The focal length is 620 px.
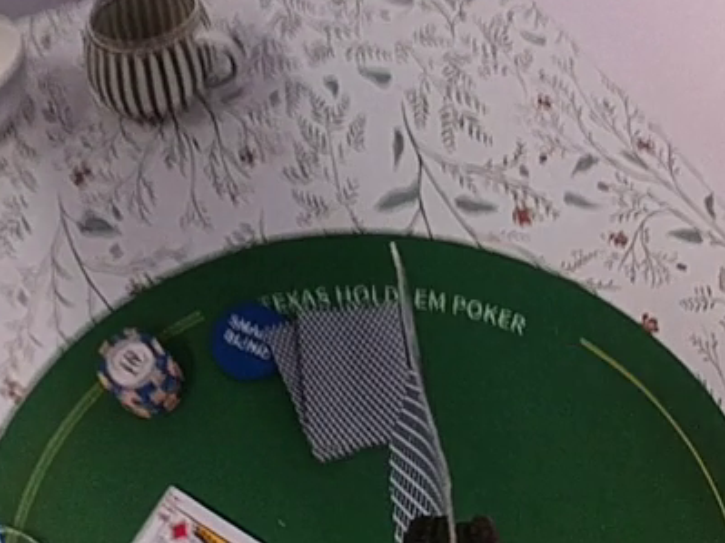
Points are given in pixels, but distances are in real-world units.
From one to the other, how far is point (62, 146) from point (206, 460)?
266 mm

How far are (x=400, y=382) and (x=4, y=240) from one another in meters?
0.287

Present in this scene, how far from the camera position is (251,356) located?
0.353m

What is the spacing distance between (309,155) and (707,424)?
330 mm

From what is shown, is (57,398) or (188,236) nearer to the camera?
(57,398)

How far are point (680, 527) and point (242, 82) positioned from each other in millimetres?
447

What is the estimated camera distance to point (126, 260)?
0.387m

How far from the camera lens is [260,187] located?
1.388ft

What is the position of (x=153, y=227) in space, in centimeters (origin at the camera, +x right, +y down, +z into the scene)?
(-14.1, -2.7, 40.1)

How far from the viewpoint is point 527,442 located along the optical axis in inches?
13.29

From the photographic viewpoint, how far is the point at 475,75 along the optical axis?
502mm

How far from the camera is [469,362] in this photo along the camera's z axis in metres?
0.362

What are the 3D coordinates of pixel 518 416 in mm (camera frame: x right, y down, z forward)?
(89, 85, 346)

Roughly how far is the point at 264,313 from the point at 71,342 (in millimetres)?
122

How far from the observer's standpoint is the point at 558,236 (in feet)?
1.368

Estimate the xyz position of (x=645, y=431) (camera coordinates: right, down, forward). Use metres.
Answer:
(0.170, 0.101, 0.342)

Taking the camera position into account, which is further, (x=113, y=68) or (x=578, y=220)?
(x=578, y=220)

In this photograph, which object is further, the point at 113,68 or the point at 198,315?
the point at 113,68

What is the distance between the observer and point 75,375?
342 millimetres

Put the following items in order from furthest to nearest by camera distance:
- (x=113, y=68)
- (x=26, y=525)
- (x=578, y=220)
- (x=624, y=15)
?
(x=624, y=15) > (x=578, y=220) > (x=113, y=68) > (x=26, y=525)

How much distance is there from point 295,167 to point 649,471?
0.309m

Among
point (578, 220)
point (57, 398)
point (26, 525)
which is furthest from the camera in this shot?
point (578, 220)

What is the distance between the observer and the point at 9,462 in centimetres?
31.0
